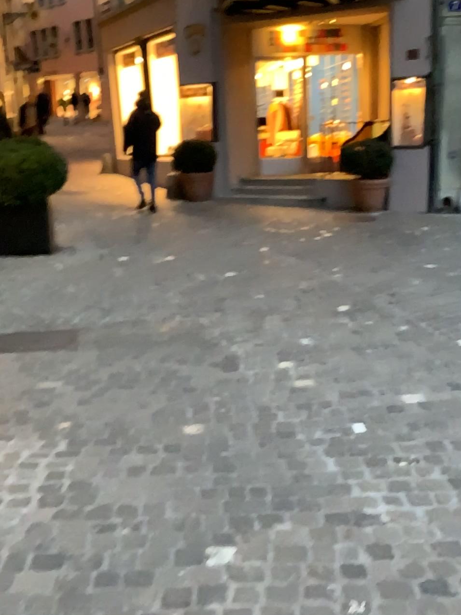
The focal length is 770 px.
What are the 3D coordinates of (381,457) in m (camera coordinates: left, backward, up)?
(-0.60, -3.05, -0.60)

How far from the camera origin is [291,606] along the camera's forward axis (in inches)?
83.4

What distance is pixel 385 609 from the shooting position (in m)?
2.08

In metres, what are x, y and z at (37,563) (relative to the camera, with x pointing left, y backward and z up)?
(0.58, -2.35, -0.77)

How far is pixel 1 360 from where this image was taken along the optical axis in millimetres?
4362

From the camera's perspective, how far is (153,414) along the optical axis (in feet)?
11.6

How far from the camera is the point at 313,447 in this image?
316cm

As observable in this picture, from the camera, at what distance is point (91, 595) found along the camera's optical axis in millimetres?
2181

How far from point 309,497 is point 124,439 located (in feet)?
2.93

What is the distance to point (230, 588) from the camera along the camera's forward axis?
7.25 feet

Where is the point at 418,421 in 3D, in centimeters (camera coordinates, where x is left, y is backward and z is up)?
(-83, -341, -51)

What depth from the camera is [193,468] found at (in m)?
2.98

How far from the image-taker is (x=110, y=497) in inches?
108
